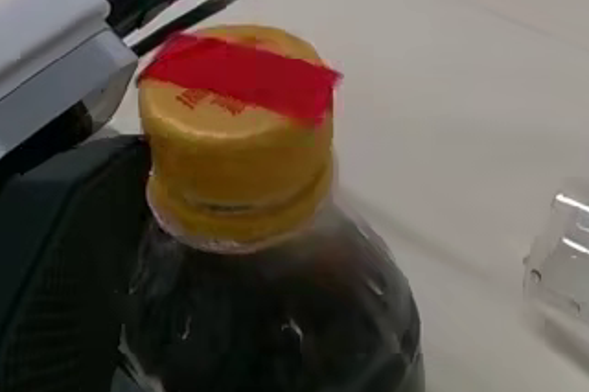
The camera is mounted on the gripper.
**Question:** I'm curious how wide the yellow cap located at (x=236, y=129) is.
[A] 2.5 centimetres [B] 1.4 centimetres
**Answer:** A

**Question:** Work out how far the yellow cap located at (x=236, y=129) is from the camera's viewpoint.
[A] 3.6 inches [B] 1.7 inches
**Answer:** A

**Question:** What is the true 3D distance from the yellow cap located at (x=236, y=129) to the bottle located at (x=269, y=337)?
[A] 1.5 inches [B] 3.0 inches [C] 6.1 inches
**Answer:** A

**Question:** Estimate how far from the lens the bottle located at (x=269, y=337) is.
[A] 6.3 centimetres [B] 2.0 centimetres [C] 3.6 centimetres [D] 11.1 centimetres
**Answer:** D

